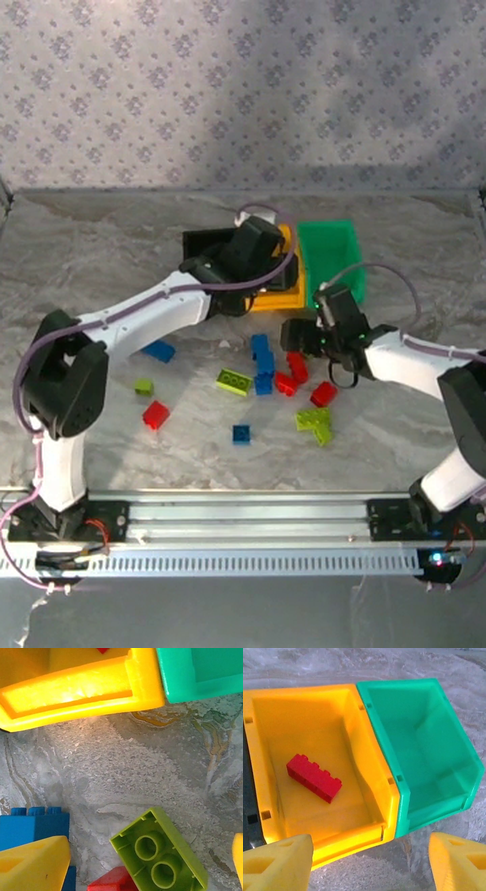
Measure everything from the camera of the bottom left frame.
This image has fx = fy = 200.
Question: Up or down relative to the camera picture to get the arm pointing at the upturned lime green lego at pixel 158,850?
Answer: Down

Question: Please say whether the blue lego at pixel 32,827 lies to the right of the robot's hand. (yes/no)
Answer: No

Question: For the upturned lime green lego at pixel 158,850, what's the left/right correction for the gripper?
Answer: Right by 0.004 meters

